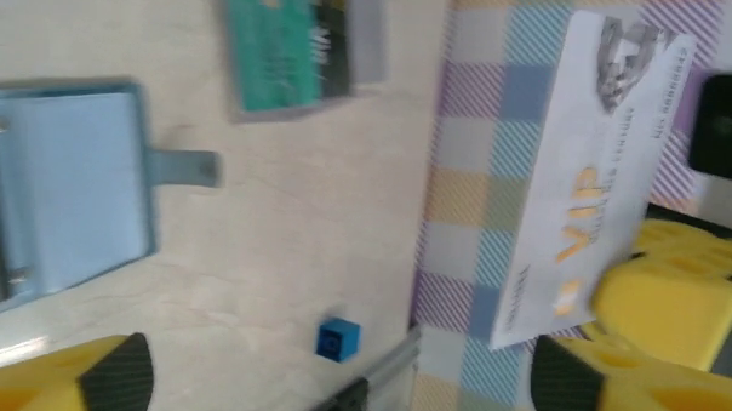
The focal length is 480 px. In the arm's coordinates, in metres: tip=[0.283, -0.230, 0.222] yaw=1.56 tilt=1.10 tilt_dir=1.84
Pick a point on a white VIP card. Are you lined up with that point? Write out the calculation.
White VIP card: at (587, 169)
Going straight down, the gripper lands: left of the image
Offset right in the image ≈ 0.062 m
Offset up in the image ≈ 0.031 m
Image right, in the arm's axes = (cos(yaw), sin(yaw)) = (cos(1.56), sin(1.56)) = (0.011, 1.000)
Image up, in the arm's axes = (-sin(yaw), cos(yaw)) = (-1.000, 0.011)
Move = offset right × image right + offset up × image up = 0.062 × (0.011, 1.000) + 0.031 × (-1.000, 0.011) = (-0.030, 0.062) m
Goal = tip + move = (0.283, -0.230) + (-0.030, 0.062) = (0.253, -0.168) m
Length of the move = √((-0.030)² + 0.062²) = 0.069 m
Lined up (within 0.02 m)? 0.069 ≥ 0.02, so no
